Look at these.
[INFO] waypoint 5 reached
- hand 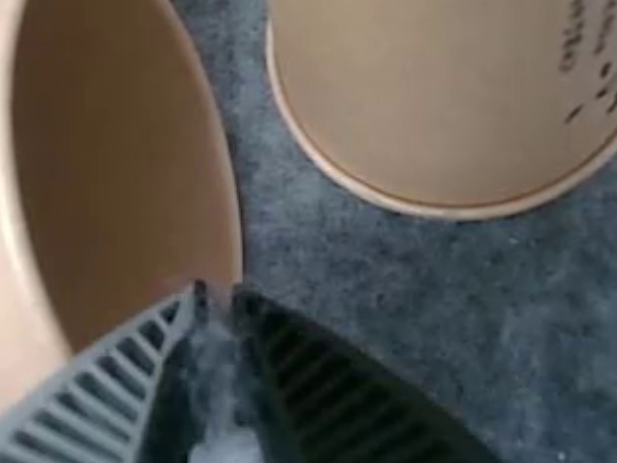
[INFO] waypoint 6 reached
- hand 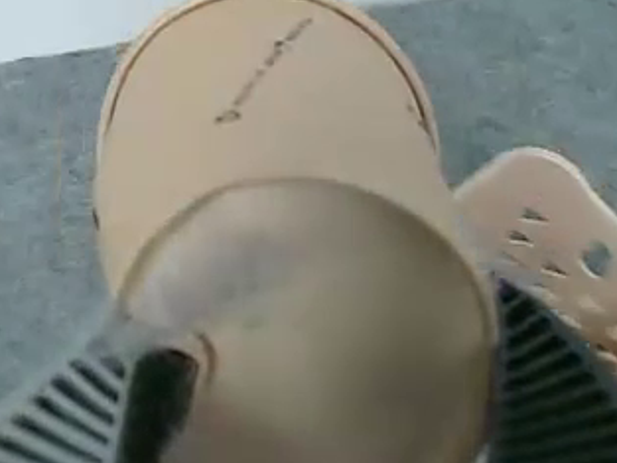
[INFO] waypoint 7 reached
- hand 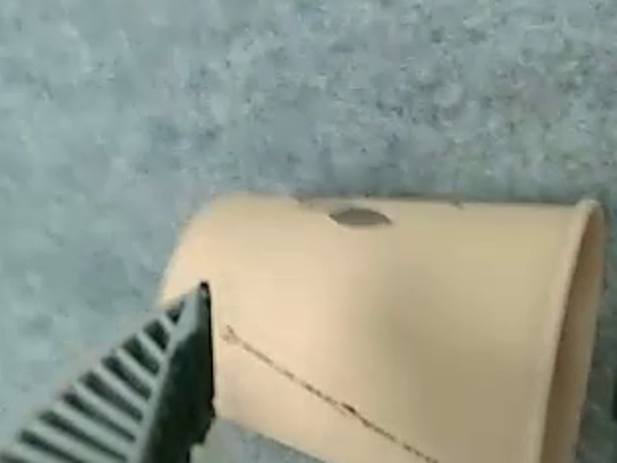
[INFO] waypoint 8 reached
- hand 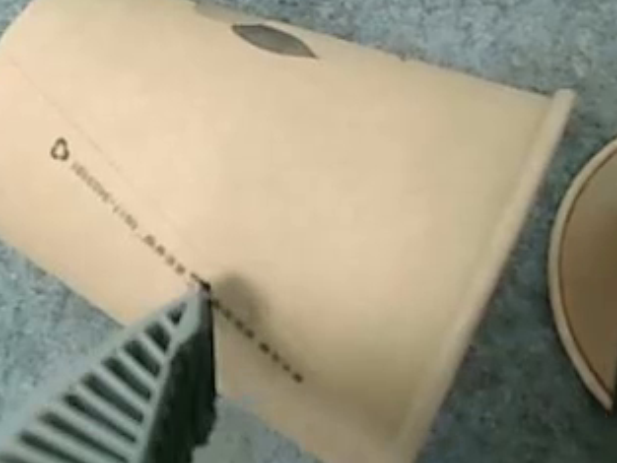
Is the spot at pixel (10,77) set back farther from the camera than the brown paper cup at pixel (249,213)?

yes

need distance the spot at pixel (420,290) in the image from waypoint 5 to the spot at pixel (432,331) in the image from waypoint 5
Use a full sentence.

Going straight from the spot at pixel (420,290) in the image from waypoint 5 to the spot at pixel (432,331) in the image from waypoint 5 covers 0.7 cm.

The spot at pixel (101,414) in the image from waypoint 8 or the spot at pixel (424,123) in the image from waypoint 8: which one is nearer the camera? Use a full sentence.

When the spot at pixel (101,414) in the image from waypoint 8 and the spot at pixel (424,123) in the image from waypoint 8 are compared by distance to the camera, the closer is the spot at pixel (101,414) in the image from waypoint 8.

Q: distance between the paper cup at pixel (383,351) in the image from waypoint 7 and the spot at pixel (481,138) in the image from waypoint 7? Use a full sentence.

The Euclidean distance from the paper cup at pixel (383,351) in the image from waypoint 7 to the spot at pixel (481,138) in the image from waypoint 7 measures 8.8 cm.

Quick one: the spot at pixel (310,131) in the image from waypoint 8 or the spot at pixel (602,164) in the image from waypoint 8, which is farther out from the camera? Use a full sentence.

Checking the spot at pixel (602,164) in the image from waypoint 8 against the spot at pixel (310,131) in the image from waypoint 8, the farther from the camera turns out to be the spot at pixel (602,164) in the image from waypoint 8.

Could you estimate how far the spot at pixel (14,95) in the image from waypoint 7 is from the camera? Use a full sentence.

The depth of the spot at pixel (14,95) in the image from waypoint 7 is 25.1 cm.

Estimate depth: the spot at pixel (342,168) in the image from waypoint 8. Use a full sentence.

The z-distance from the camera to the spot at pixel (342,168) in the image from waypoint 8 is 13.0 cm.

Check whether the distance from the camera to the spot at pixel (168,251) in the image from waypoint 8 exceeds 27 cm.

no

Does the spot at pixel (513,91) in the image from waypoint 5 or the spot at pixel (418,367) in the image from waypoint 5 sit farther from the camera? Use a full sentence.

Depth comparison of the spot at pixel (513,91) in the image from waypoint 5 and the spot at pixel (418,367) in the image from waypoint 5: the farther is the spot at pixel (418,367) in the image from waypoint 5.

